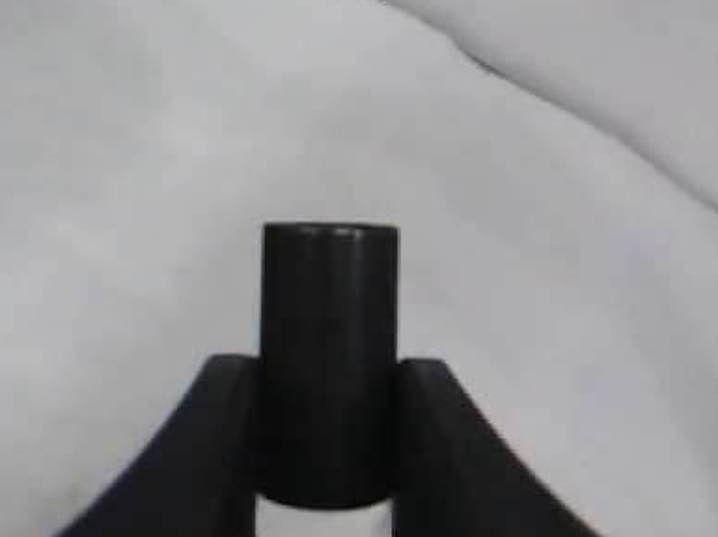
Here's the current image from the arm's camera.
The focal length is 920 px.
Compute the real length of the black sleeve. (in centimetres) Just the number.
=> 3
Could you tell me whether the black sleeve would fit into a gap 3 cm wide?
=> Yep.
